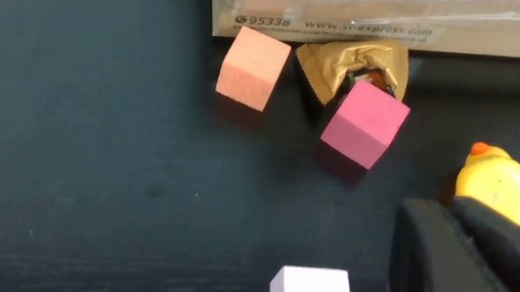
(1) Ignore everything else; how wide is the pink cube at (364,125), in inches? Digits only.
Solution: 1.6
